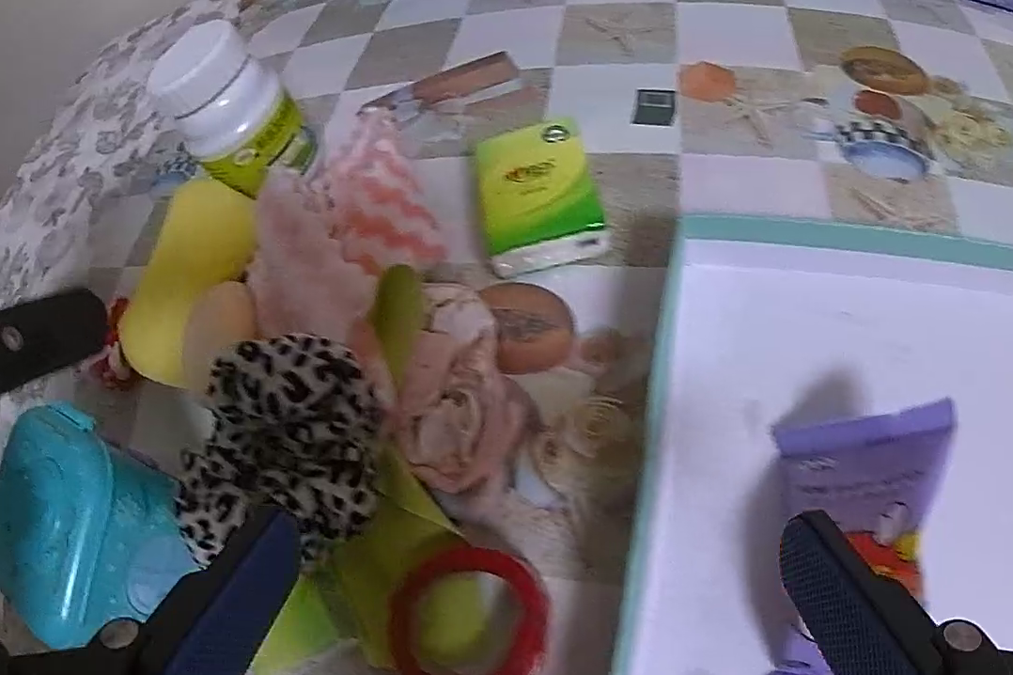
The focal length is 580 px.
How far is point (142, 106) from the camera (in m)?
0.399
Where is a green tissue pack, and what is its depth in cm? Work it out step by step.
Location: (539, 211)
Endpoints: (477, 211), (596, 184)
Size in the image = √((596 − 477)² + (211 − 184)²) = 122 px
Actual size ≈ 4.9 cm
Depth = focal length × actual size / size in the image = 580 × 4.9 / 122 = 23.3 cm
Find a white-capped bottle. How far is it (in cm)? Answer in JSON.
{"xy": [234, 107], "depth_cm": 22.6}
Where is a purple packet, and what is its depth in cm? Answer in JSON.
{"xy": [859, 488], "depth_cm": 15.0}
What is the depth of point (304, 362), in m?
0.153
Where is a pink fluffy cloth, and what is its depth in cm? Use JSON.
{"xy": [319, 253], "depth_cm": 18.3}
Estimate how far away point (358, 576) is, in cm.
19.6
